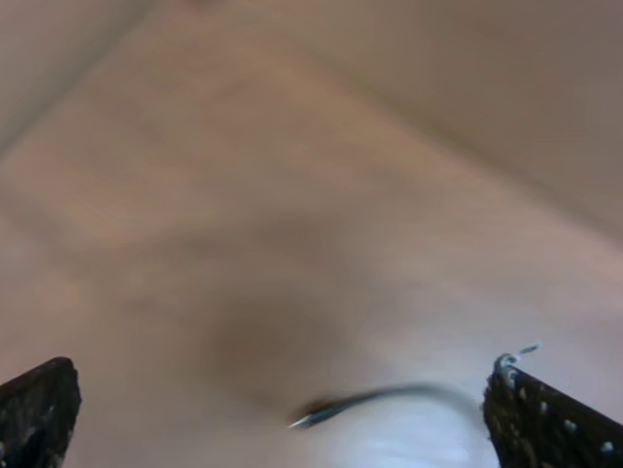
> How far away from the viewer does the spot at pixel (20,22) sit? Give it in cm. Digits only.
33.3
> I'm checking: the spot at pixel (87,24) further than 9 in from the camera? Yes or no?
Yes.
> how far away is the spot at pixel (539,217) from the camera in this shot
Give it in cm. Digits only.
34.2
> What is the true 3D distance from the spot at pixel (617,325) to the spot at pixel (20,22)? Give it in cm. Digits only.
52.1
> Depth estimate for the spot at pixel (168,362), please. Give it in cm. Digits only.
31.0
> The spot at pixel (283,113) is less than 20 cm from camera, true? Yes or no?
No.
